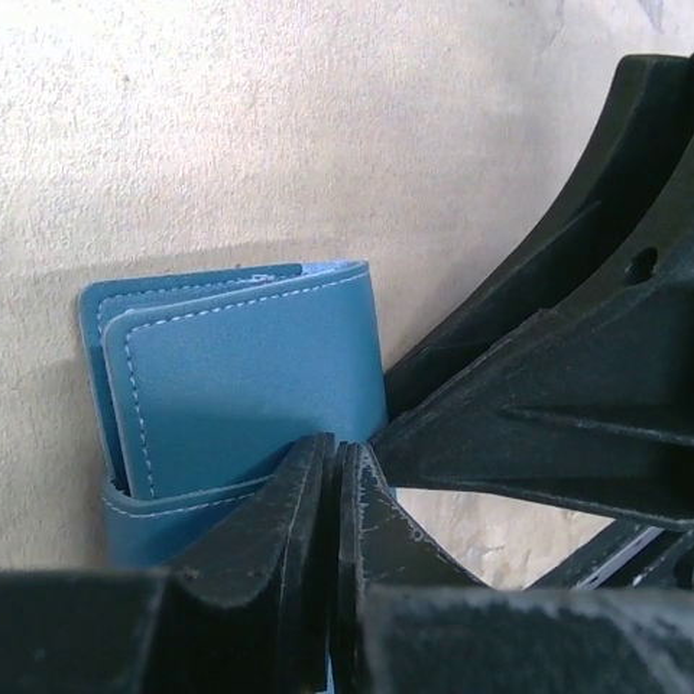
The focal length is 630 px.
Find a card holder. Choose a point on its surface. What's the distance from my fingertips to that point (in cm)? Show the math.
Where the fingertips would meet: at (335, 453), depth ≈ 14.8 cm
Card holder: at (233, 353), depth ≈ 13.1 cm
Forward = object depth - fingertip depth = 13.1 - 14.8 = -1.7 cm
Right of the fingertips ≈ -2.1 cm
Down from the fingertips ≈ -2.4 cm
Total distance = √(forward² + right² + down²) = √((-1.7)² + (-2.1)² + (-2.4)²) = 3.6 cm
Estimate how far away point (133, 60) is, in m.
0.135
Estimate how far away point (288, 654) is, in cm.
6.4
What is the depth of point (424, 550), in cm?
8.2
